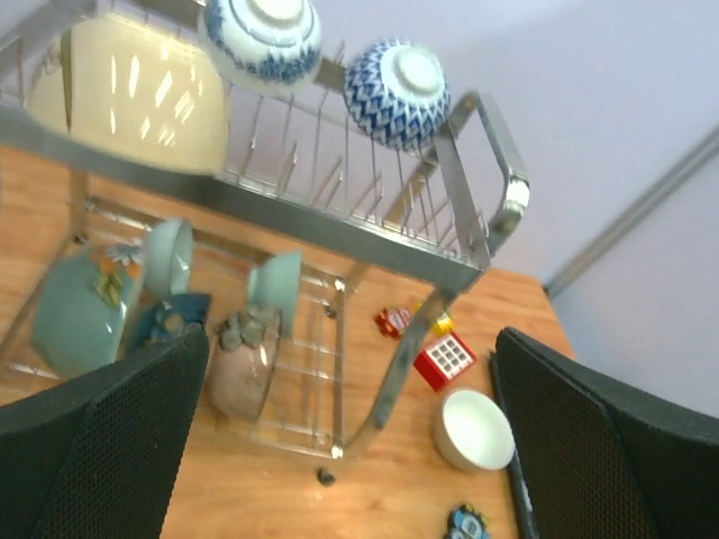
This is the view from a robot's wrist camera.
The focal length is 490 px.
Question: How far would I have to move to get from the spot at pixel (124,466) to the spot at pixel (600,492) in a straight line?
A: 54 mm B: 91 mm
Answer: B

Question: Let me know the depth of the spot at pixel (600,492).
A: 40 mm B: 87 mm C: 59 mm D: 27 mm
Answer: B

Question: Along the optical axis, what's the offset from the spot at pixel (335,200) to the spot at pixel (555,318)?
A: 83 mm B: 165 mm
Answer: B

Question: How far is the spot at pixel (124,466) from where the picture was taken?
A: 151 mm B: 239 mm C: 378 mm D: 95 mm
Answer: D

Question: Estimate the camera's range to the spot at pixel (494,480).
A: 327 mm B: 697 mm
Answer: B

